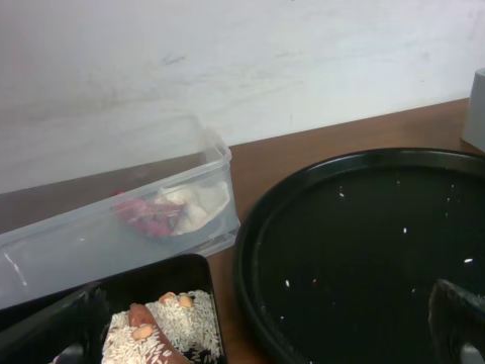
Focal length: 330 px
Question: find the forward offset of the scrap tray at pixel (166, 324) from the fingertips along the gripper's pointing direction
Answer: 13.3cm

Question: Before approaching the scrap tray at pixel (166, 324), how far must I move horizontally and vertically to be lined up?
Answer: Left by 9.3cm, down by 16.7cm

